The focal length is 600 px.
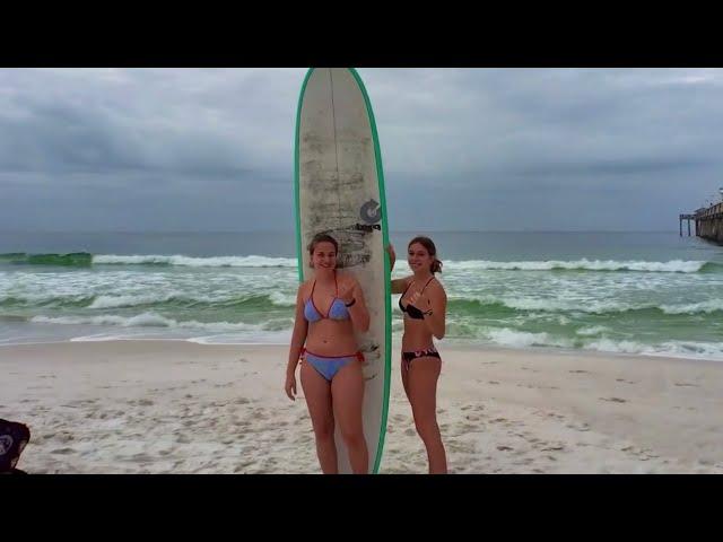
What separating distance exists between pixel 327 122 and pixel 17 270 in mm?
20212

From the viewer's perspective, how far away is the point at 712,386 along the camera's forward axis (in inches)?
258

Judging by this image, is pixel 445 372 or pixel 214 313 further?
pixel 214 313

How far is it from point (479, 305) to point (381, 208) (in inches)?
373

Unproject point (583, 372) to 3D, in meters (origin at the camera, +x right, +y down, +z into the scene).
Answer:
(2.72, 1.24, 7.32)

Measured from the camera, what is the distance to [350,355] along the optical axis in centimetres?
321

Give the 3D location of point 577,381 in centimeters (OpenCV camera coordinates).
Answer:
(248, 126, 686)

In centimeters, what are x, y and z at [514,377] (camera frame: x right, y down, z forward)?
(179, 125, 700)

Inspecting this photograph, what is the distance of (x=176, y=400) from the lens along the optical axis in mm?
6062

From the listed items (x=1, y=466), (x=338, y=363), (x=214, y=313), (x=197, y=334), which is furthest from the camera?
(x=214, y=313)

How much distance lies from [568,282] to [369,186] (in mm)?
14763

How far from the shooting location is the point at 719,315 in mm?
11258

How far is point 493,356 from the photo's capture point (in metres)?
8.24

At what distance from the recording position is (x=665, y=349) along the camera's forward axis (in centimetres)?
872

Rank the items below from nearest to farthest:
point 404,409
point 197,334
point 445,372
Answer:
point 404,409
point 445,372
point 197,334

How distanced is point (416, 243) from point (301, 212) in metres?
0.95

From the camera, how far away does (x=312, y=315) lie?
3201mm

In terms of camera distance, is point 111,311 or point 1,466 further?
point 111,311

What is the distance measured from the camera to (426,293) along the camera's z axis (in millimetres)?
3229

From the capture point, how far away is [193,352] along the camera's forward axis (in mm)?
8383

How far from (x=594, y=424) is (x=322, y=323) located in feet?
10.8

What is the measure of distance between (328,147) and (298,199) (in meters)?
0.39

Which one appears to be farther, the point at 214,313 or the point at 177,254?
the point at 177,254
